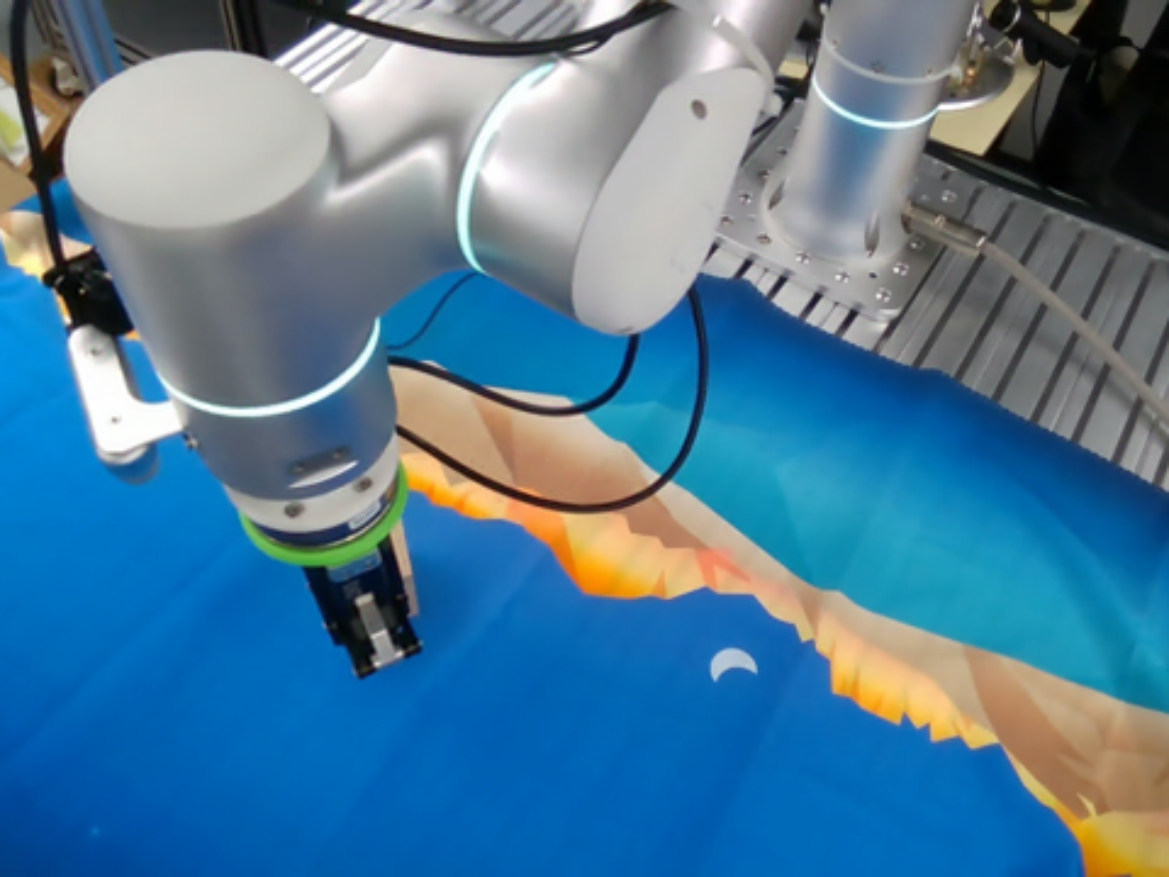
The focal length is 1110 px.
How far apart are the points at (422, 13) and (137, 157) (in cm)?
17.3
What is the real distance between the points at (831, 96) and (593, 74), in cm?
62.2
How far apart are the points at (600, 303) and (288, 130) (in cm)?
13.6
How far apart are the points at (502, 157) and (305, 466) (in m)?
0.175
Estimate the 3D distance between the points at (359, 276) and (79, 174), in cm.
11.5
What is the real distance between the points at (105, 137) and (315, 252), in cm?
8.7
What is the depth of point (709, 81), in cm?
44.8
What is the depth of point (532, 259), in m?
0.461
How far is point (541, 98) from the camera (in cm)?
45.6
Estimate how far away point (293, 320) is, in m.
0.446
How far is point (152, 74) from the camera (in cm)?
36.9
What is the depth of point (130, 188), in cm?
37.8
